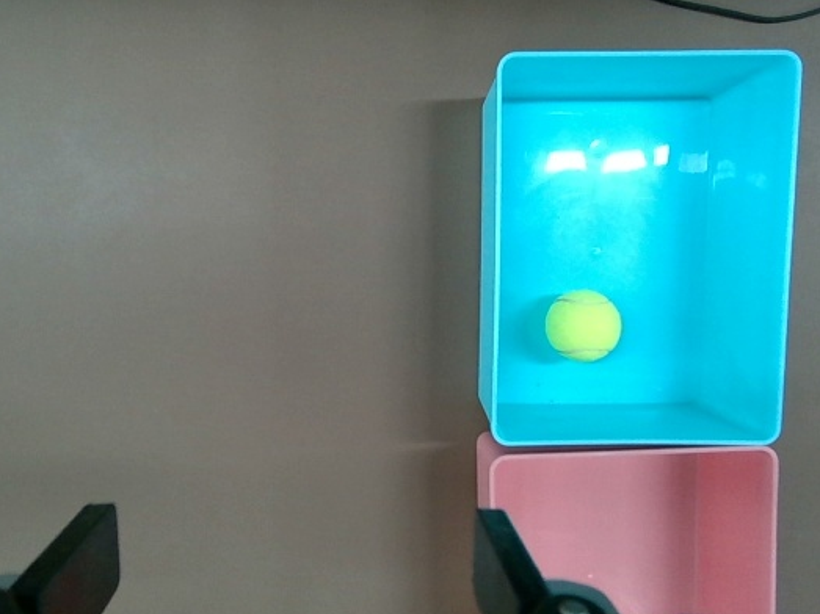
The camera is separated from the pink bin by 60.2 centimetres.
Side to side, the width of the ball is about 6.5 centimetres.
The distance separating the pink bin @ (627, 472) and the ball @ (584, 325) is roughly 18.0 centimetres.
